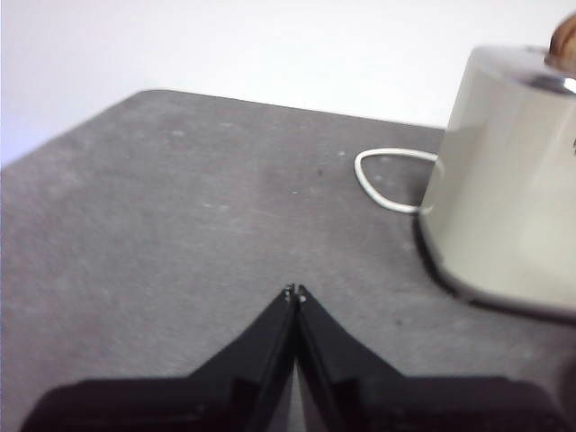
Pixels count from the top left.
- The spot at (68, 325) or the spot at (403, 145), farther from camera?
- Seen from the camera, of the spot at (68, 325) and the spot at (403, 145) the further one is the spot at (403, 145).
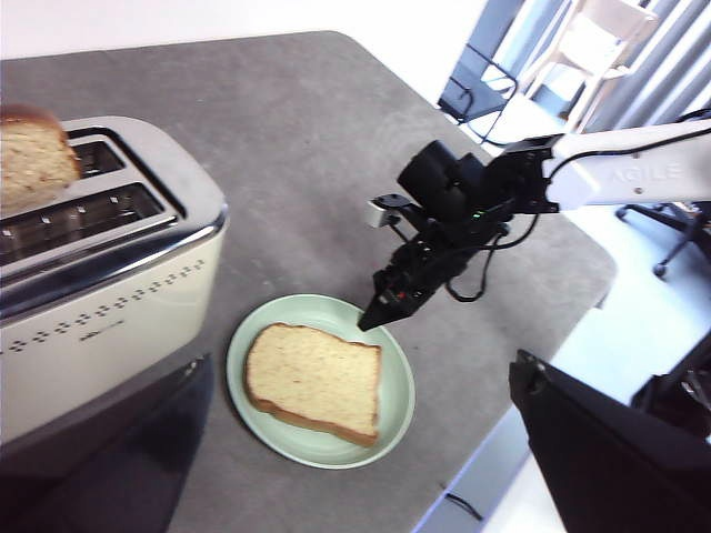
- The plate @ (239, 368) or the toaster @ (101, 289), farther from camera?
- Seen from the camera, of the plate @ (239, 368) and the toaster @ (101, 289) the further one is the plate.
